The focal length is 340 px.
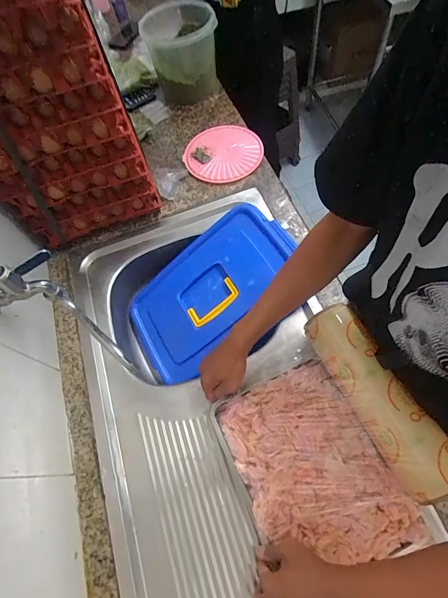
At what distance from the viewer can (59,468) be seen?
0.563 m

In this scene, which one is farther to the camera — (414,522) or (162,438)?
(162,438)

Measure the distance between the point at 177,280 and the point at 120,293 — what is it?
14.3 cm

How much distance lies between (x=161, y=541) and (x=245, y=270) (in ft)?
1.687

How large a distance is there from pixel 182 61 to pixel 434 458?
102.2cm

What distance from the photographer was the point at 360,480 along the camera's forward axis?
0.506 meters

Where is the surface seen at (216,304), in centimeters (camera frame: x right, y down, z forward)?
(-1.8, 1.1, 76.1)

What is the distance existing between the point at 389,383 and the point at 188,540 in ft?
1.359

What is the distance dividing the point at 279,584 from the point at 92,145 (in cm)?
75.1

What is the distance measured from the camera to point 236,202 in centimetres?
83.4

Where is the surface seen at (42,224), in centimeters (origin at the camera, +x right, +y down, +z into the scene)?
(-39.9, -16.4, 74.0)

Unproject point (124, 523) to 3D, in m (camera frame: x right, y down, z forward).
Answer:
(-0.163, 0.369, 0.553)

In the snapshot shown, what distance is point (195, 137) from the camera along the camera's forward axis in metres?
0.924

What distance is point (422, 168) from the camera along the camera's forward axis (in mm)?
287

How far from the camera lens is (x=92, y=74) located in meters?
0.564

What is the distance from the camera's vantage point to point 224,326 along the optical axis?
28.93 inches

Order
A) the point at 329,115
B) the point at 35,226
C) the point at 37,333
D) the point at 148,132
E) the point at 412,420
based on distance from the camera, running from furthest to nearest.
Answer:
the point at 329,115 → the point at 148,132 → the point at 35,226 → the point at 37,333 → the point at 412,420

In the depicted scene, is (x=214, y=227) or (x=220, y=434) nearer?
(x=220, y=434)

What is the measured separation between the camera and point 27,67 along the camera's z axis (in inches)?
19.82

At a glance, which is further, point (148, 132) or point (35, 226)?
point (148, 132)

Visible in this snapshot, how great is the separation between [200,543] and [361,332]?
43.6 cm

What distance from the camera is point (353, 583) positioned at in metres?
0.397

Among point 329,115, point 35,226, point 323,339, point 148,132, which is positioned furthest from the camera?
point 329,115
